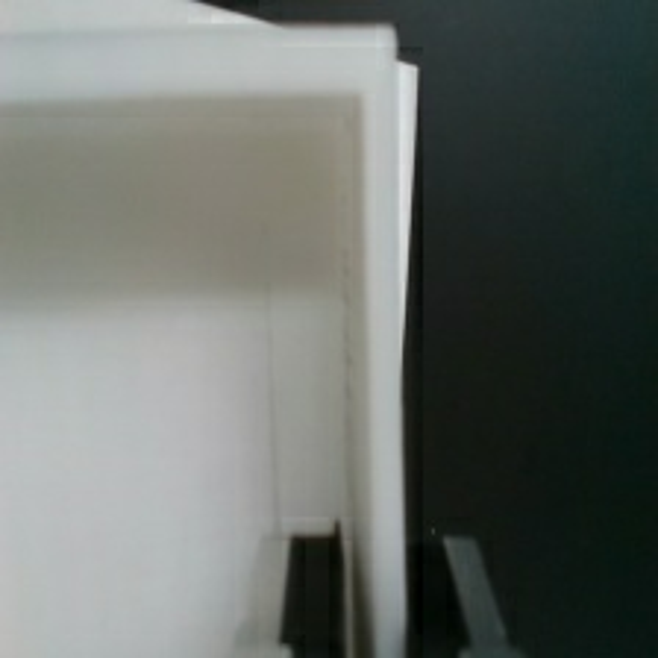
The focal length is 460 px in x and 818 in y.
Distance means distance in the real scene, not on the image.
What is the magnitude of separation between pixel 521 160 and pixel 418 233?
0.052m

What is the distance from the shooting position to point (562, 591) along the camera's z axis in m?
0.228

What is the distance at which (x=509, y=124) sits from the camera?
0.206 meters

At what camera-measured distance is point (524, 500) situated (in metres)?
0.220

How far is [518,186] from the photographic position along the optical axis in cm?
20.9

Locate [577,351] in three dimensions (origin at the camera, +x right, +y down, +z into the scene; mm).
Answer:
(115, 7, 221)

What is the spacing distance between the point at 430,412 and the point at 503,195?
6.4 cm

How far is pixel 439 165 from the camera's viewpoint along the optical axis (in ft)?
0.655

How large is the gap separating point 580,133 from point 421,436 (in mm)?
107

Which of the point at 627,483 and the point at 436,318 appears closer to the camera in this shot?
the point at 436,318

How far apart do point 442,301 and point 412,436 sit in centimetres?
3.6

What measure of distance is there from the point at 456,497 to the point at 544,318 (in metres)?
0.062

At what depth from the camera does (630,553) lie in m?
0.236

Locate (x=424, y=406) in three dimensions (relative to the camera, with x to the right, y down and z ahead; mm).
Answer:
(40, 21, 206)

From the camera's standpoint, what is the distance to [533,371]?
0.710ft

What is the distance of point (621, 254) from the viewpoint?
0.731 ft

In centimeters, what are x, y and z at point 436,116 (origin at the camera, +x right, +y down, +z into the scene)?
(4.4, -5.0, 19.8)

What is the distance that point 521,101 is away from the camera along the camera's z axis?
206 mm

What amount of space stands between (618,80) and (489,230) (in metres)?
0.075
